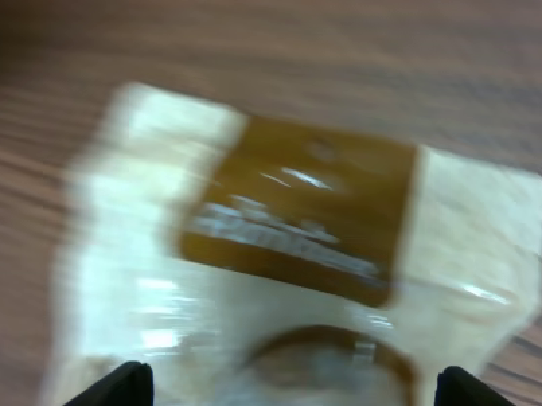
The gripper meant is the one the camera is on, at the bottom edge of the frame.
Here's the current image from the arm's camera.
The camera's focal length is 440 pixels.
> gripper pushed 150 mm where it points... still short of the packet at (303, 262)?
no
